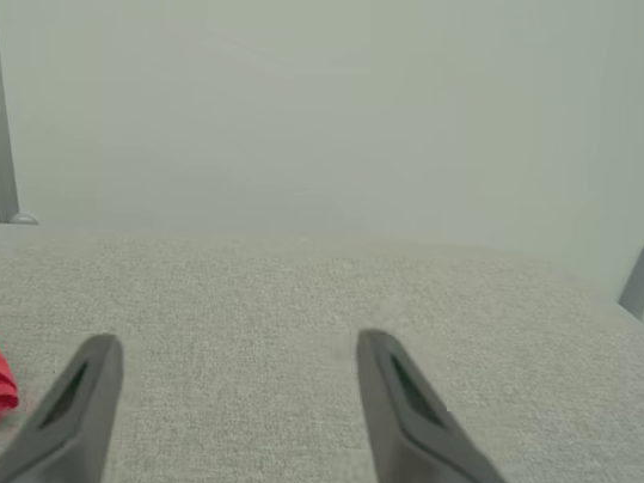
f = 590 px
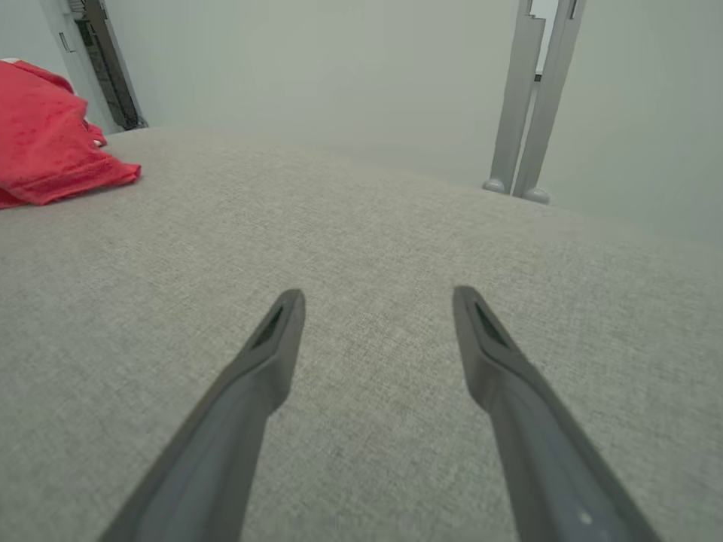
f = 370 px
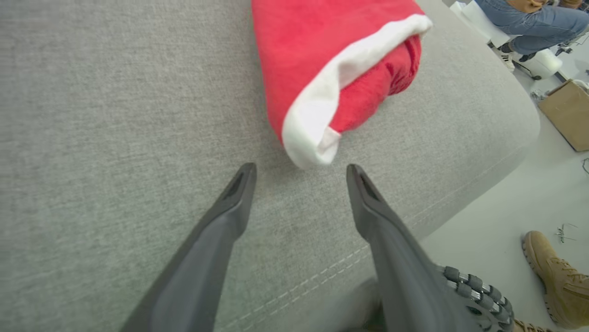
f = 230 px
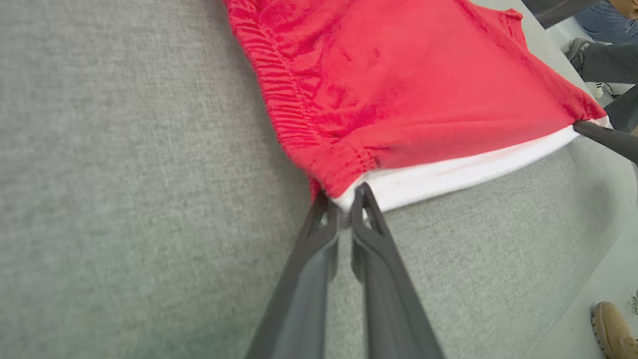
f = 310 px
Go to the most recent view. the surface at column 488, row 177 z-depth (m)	0.19
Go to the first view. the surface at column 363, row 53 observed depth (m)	0.78
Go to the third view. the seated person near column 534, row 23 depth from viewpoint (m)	1.29
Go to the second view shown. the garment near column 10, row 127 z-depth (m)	0.29
